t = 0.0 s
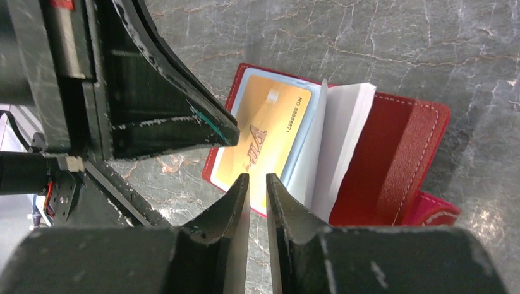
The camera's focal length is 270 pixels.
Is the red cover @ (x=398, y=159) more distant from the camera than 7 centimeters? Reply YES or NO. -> YES
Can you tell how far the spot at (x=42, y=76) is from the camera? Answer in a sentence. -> The distance from the camera to the spot at (x=42, y=76) is 11.3 centimeters.
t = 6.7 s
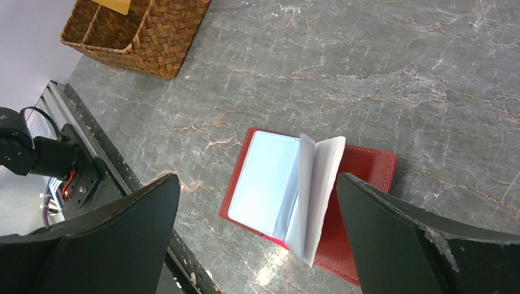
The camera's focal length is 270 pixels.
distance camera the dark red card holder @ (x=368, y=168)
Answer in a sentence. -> The z-distance from the camera to the dark red card holder @ (x=368, y=168) is 21.4 centimeters.
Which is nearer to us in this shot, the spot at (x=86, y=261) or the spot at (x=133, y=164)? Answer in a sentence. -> Of the spot at (x=86, y=261) and the spot at (x=133, y=164), nearest the camera position is the spot at (x=86, y=261).
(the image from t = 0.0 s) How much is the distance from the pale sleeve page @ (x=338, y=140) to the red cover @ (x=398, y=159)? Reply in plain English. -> Straight-line distance, the pale sleeve page @ (x=338, y=140) to the red cover @ (x=398, y=159): 3.1 centimeters.
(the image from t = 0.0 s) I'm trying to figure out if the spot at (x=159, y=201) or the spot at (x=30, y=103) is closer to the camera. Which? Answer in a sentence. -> Of the two, the spot at (x=159, y=201) and the spot at (x=30, y=103), the one nearest the camera is the spot at (x=30, y=103).
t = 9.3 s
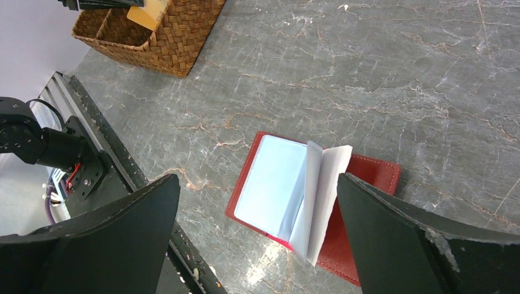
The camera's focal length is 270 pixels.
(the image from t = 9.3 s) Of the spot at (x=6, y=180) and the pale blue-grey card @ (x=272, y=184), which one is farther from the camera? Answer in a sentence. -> Comparing how far the pale blue-grey card @ (x=272, y=184) and the spot at (x=6, y=180) are from the camera, the farther is the spot at (x=6, y=180).
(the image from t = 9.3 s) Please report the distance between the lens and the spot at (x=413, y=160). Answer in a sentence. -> The spot at (x=413, y=160) appears at a camera distance of 23.5 centimeters.
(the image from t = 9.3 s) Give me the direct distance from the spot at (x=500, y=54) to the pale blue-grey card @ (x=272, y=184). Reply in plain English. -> Straight-line distance, the spot at (x=500, y=54) to the pale blue-grey card @ (x=272, y=184): 22.9 centimeters.
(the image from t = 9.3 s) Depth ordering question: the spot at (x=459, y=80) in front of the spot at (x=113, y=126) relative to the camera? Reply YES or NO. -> YES
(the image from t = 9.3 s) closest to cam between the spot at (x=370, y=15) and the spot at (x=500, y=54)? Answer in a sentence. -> Comparing how far the spot at (x=370, y=15) and the spot at (x=500, y=54) are from the camera, the nearer is the spot at (x=500, y=54).
